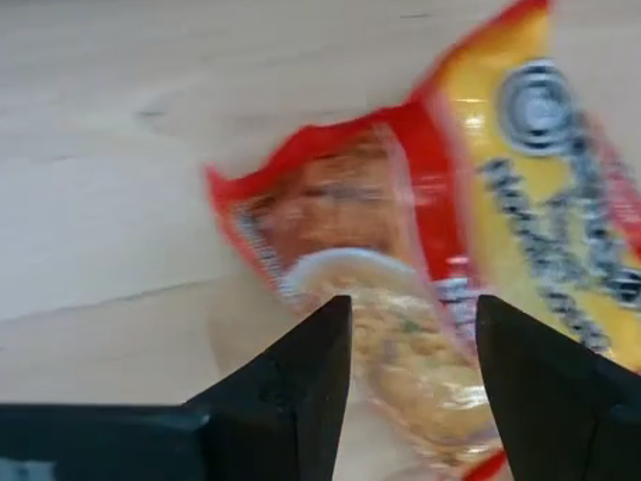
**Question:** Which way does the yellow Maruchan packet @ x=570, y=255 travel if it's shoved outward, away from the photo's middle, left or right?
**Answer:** Right

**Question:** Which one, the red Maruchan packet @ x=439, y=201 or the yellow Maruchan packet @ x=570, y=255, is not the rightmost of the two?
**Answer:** The red Maruchan packet

